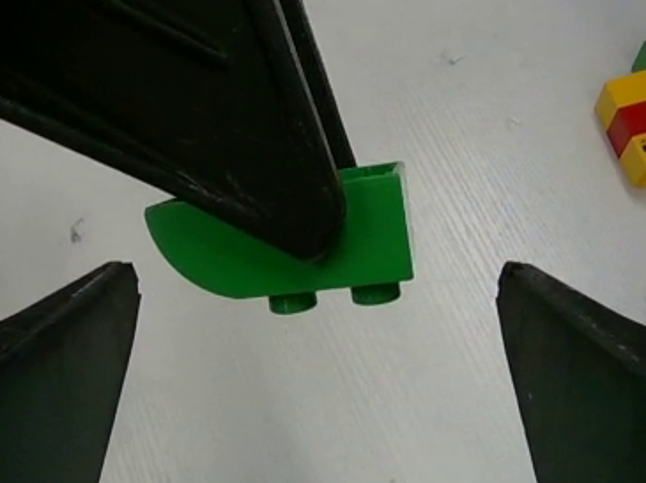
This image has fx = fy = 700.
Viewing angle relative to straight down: 20 deg
